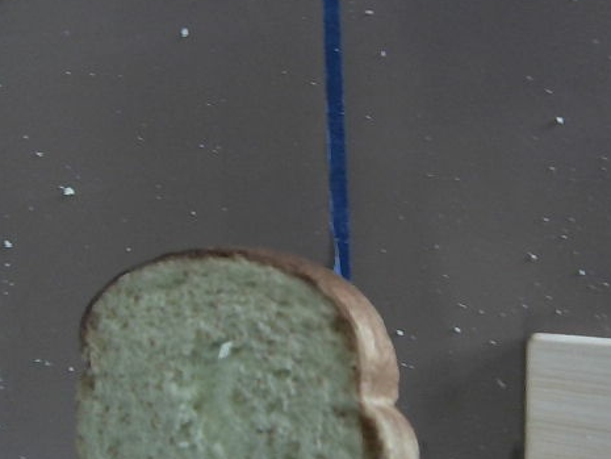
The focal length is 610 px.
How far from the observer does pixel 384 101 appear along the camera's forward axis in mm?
311

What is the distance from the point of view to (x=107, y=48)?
390 millimetres

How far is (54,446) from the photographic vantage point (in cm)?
40.0

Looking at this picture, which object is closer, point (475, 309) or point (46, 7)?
point (475, 309)

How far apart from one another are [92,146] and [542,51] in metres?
0.272

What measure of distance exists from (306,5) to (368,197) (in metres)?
0.112

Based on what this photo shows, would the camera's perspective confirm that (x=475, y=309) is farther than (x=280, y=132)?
No

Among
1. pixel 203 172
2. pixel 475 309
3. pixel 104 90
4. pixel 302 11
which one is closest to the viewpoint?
pixel 475 309

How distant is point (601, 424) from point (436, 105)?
0.161 metres

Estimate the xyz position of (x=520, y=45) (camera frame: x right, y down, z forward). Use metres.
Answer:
(0.101, -0.086, 0.284)

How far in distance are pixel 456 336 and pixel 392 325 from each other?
0.032 meters

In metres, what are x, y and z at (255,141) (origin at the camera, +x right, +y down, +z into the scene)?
(-0.028, -0.049, 0.342)

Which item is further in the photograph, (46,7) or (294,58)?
(46,7)

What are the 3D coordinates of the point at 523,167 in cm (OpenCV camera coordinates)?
(10.2, -2.9, 28.2)

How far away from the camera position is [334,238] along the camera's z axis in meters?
0.321

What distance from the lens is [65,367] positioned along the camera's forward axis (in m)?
0.399

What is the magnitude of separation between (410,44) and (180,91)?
141mm

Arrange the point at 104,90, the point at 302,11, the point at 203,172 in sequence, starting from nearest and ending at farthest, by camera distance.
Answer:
1. the point at 302,11
2. the point at 203,172
3. the point at 104,90

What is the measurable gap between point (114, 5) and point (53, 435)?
28.2 cm

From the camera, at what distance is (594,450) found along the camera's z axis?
0.249 meters

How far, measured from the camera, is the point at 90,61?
1.297 ft

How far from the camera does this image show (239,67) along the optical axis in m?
0.348

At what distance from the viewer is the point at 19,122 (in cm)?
42.1
